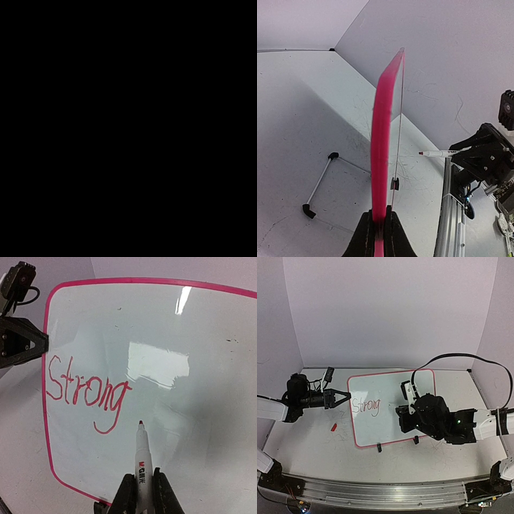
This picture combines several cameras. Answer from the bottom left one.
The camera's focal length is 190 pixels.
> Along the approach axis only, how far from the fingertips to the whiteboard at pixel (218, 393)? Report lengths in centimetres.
8.0 cm.
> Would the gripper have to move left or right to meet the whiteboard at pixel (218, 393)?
Right.
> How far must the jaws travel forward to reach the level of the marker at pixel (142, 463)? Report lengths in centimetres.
0.6 cm.
